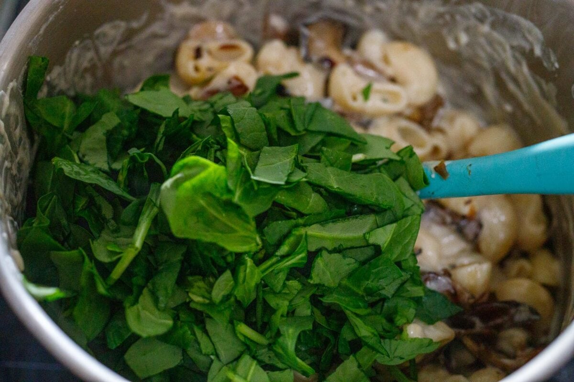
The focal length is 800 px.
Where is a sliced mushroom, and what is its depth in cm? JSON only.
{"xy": [324, 42], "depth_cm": 34.7}
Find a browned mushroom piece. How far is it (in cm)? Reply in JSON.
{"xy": [491, 317], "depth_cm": 30.1}
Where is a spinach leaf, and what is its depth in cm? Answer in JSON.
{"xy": [206, 206], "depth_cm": 23.8}
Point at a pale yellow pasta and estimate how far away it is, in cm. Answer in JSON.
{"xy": [356, 98], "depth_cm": 33.0}
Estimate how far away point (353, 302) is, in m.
0.264
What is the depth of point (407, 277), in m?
0.274
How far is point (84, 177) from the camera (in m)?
0.258
